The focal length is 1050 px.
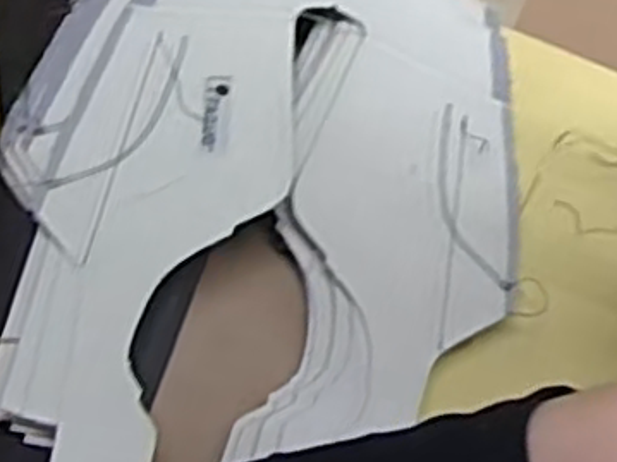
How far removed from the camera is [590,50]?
494mm

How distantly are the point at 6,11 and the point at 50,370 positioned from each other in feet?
0.57

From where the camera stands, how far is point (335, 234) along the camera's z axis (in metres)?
0.45

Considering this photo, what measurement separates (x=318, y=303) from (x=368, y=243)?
1.32 inches

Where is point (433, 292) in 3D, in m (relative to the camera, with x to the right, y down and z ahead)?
(0.054, 0.026, 0.448)

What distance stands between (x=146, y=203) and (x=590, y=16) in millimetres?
232

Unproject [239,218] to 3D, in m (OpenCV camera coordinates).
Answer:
(-0.028, -0.006, 0.432)

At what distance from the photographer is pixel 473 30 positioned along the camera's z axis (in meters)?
0.47

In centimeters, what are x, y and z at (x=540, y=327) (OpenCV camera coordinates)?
(10.0, 4.1, 45.2)

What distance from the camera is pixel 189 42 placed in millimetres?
447

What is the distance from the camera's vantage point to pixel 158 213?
0.43m

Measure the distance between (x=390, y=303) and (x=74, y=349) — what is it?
13.1 centimetres

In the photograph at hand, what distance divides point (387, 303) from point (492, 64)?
11.9cm

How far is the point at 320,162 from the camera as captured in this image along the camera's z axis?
44.6 cm

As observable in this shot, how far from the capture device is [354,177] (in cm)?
45.1

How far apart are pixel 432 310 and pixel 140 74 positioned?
0.16 metres

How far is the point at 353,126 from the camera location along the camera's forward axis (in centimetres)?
45.4

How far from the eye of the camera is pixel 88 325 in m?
0.42
